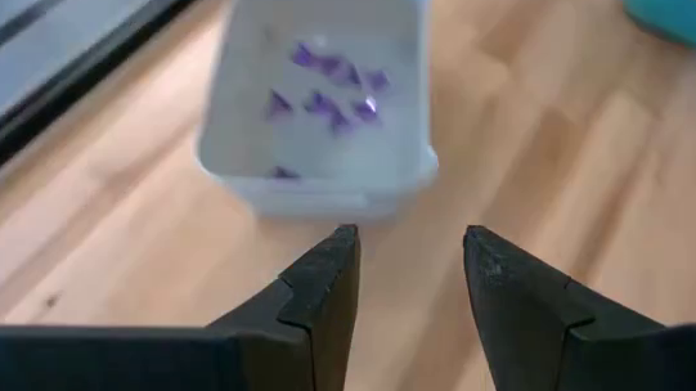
the white bin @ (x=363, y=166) distance along gripper axis: 211 mm
L/R of the white bin w.r.t. gripper: Left
